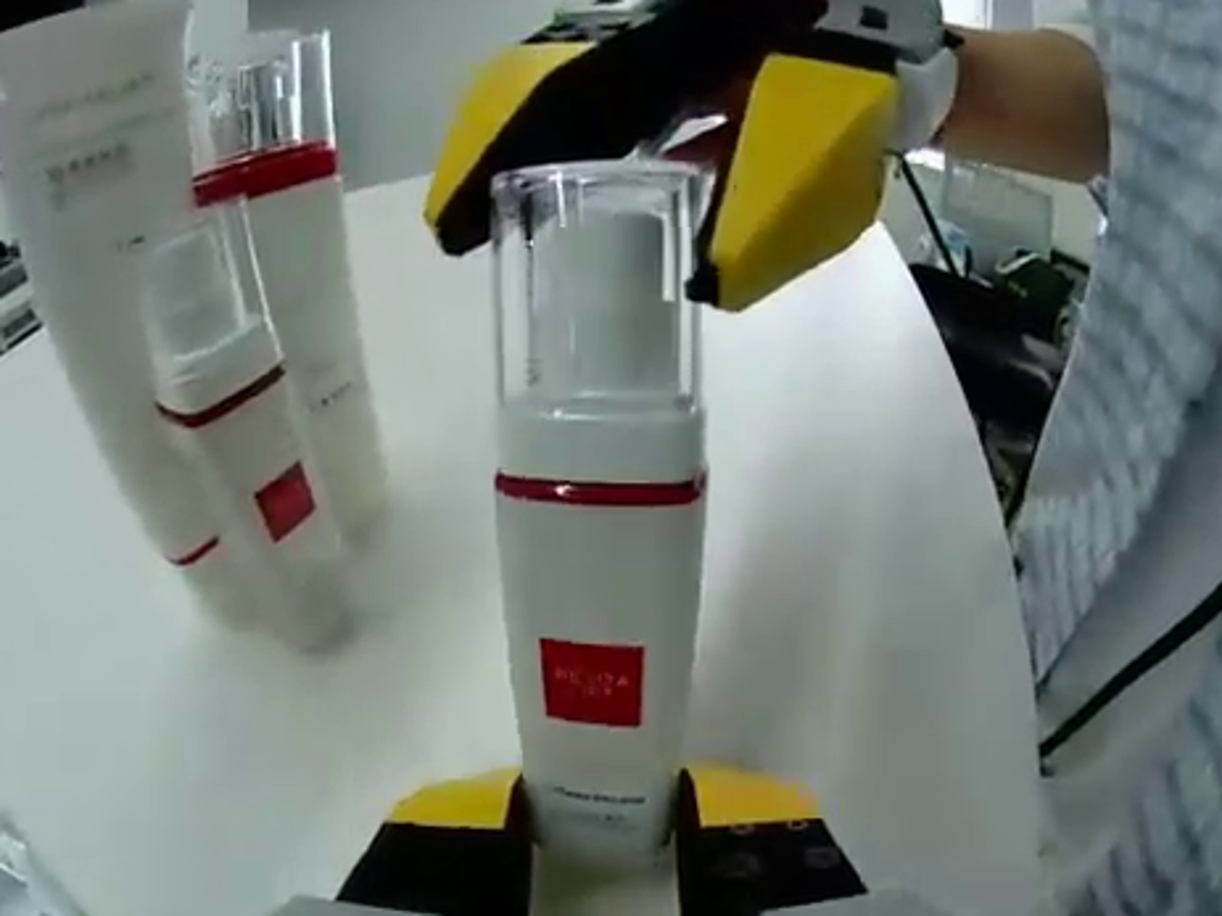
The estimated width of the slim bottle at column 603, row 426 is 3 centimetres.
